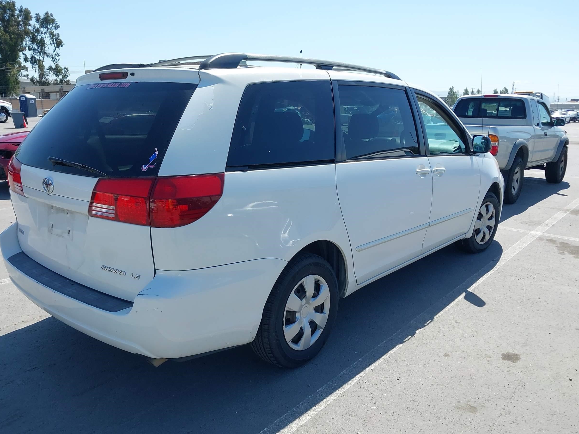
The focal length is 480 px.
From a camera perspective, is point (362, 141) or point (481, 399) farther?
point (362, 141)

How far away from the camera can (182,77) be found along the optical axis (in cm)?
271

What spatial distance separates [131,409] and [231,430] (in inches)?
24.9

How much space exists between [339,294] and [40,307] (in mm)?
2030

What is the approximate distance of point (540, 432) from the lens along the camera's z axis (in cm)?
271

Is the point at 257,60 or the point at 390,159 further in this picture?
the point at 390,159

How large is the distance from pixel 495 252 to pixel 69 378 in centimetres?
488

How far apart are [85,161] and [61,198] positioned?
27 centimetres

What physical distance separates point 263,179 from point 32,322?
242cm

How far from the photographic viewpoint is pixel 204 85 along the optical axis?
8.76ft

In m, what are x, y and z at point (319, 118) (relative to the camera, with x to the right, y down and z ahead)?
(0.21, -0.68, 3.31)

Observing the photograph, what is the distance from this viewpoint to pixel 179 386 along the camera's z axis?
305 cm

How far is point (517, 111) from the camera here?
30.8 feet

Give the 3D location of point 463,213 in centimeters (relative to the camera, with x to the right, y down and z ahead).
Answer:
(179, -4, 492)

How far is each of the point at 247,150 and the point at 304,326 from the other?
49.5 inches

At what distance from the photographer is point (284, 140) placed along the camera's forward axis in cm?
301

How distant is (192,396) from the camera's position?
9.64 ft

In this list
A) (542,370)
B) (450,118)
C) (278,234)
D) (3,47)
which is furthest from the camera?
(3,47)

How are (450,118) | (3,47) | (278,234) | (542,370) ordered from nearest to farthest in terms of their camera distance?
(278,234), (542,370), (450,118), (3,47)

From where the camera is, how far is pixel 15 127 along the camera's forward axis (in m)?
24.5

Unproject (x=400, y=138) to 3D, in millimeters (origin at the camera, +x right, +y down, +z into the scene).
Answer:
(944, -667, 4060)

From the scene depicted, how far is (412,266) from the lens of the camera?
5336mm
